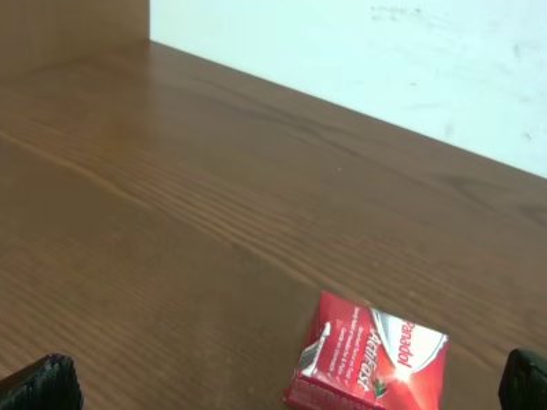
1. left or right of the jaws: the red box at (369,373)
right
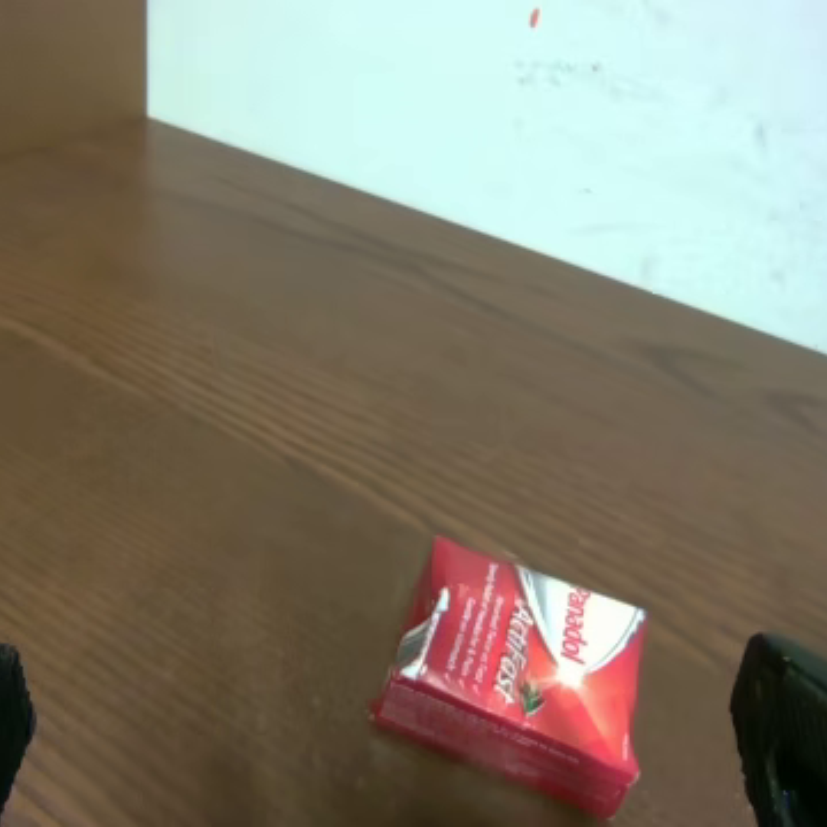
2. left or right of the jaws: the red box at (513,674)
right
